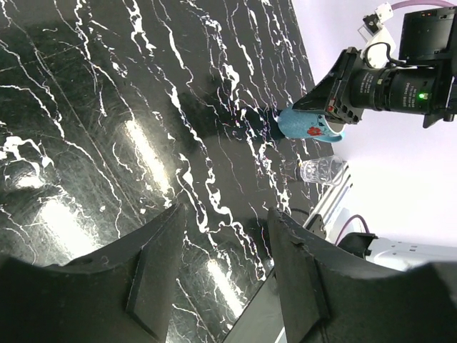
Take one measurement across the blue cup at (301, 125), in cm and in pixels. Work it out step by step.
Physical size ≈ 12.1 cm
Endpoints: (279, 119), (344, 136)
Apparent size = √((344 - 279)² + (136 - 119)²) = 67 px
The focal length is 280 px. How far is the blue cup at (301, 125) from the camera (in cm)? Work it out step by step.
Distance = focal length · physical size / apparent size = 280 · 12.1 / 67 = 50.6 cm
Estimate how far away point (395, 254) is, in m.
0.450
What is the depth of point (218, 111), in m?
0.433
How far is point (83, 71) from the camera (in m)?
0.293
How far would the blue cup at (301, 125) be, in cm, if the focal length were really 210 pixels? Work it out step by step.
Distance = focal length · physical size / apparent size = 210 · 12.1 / 67 = 37.9 cm
